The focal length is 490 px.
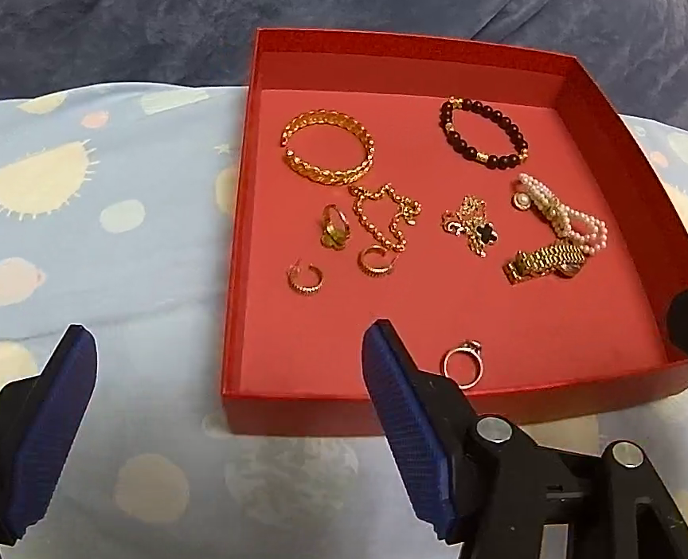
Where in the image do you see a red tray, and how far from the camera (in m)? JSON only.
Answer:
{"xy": [241, 248], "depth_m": 0.200}

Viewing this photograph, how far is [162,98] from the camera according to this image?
0.997ft

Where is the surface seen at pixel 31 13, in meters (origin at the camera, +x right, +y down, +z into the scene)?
(-0.467, -0.405, 0.564)

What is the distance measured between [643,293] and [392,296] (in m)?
0.160

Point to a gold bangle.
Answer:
(329, 149)

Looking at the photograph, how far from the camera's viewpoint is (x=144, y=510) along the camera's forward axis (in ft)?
0.546

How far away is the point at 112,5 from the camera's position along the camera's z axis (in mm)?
588

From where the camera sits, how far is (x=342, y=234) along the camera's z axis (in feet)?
0.820

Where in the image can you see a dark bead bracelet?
(482, 142)

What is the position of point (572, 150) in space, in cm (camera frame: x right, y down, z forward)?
(17.1, -8.6, 32.5)

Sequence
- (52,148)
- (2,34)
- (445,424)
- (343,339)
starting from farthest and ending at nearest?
(2,34) > (52,148) > (343,339) > (445,424)

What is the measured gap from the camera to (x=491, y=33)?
2.291 ft

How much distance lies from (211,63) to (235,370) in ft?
2.043

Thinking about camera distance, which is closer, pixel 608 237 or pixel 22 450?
pixel 22 450

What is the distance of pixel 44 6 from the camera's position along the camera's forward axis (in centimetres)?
56.2

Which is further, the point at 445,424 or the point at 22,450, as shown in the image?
the point at 445,424

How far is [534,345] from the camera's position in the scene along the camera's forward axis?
0.776 ft

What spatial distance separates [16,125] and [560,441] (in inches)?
14.58

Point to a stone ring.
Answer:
[464, 364]

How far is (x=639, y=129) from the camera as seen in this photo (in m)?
0.372

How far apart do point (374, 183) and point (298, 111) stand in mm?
76
